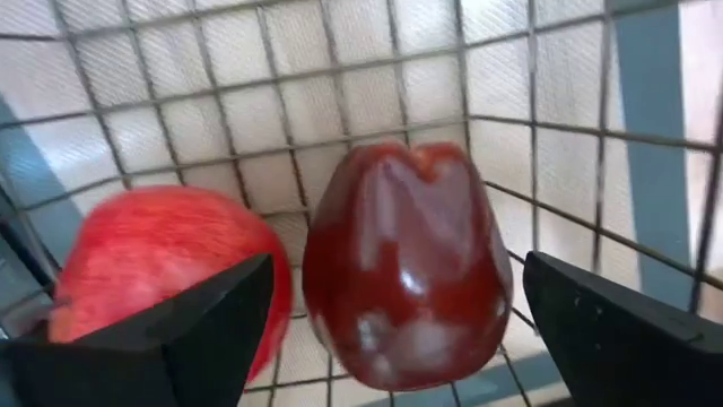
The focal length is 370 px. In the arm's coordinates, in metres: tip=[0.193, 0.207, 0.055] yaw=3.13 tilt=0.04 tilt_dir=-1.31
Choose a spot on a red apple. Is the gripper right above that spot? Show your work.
Red apple: at (408, 271)
Going straight down, the gripper lands at: (398, 267)
Error right in the picture ~ 0.002 m
Error up in the picture ~ 0.003 m
Picture right, in the arm's axes = (cos(yaw), sin(yaw)) = (cos(3.13), sin(3.13)) = (-1.000, 0.012)
Picture up, in the arm's axes = (-sin(yaw), cos(yaw)) = (-0.012, -1.000)
Move = error right * picture right + error up * picture up = 0.002 * (-1.000, 0.012) + 0.003 * (-0.012, -1.000) = (-0.002, -0.003) m
New position = tip + move = (0.193, 0.207) + (-0.002, -0.003) = (0.191, 0.204) m
Distance to move = sqrt((-0.002)**2 + (-0.003)**2) = 0.004 m
Lined up (within 0.02 m)? 0.004 < 0.02, so yes
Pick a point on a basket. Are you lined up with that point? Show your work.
Basket: at (219, 95)
Going straight down, the gripper lands at: (398, 267)
Error right in the picture ~ -0.073 m
Error up in the picture ~ 0.048 m
Picture right, in the arm's axes = (cos(yaw), sin(yaw)) = (cos(3.13), sin(3.13)) = (-1.000, 0.012)
Picture up, in the arm's axes = (-sin(yaw), cos(yaw)) = (-0.012, -1.000)
Move = error right * picture right + error up * picture up = -0.073 * (-1.000, 0.012) + 0.048 * (-0.012, -1.000) = (0.072, -0.049) m
New position = tip + move = (0.193, 0.207) + (0.072, -0.049) = (0.265, 0.158) m
Distance to move = sqrt(0.072**2 + (-0.049)**2) = 0.087 m
Lined up (within 0.02 m)? 0.087 >= 0.02, so no
